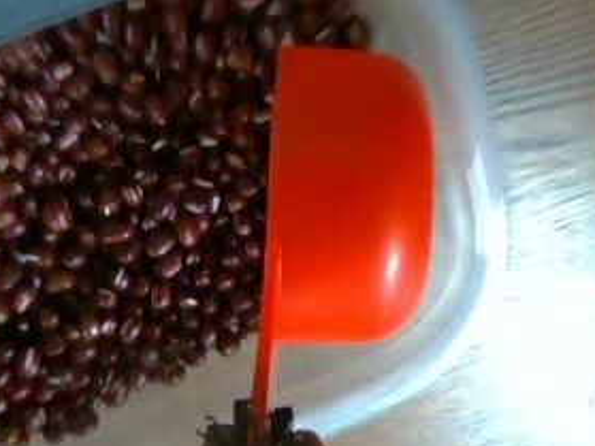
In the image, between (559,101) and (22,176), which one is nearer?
(22,176)

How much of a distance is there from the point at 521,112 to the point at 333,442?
0.140 m

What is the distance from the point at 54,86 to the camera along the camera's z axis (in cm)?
14.8

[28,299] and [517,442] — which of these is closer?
[28,299]

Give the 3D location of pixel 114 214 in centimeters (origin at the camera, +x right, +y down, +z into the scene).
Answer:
(-4.3, -0.2, 16.1)

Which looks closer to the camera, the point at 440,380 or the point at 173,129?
the point at 173,129

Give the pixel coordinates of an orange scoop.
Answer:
[344, 223]

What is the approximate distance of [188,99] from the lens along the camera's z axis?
156mm

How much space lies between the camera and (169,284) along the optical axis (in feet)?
0.556

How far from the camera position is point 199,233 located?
16.7cm

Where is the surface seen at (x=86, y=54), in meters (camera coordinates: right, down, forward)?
(-0.046, -0.036, 0.147)

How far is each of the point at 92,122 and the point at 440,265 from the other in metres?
0.085

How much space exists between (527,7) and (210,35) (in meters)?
0.106

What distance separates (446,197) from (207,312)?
0.065m

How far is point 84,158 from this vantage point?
0.156m

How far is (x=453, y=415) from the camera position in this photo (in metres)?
0.272

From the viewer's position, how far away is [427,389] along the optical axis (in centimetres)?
26.4

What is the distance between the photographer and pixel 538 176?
0.233m
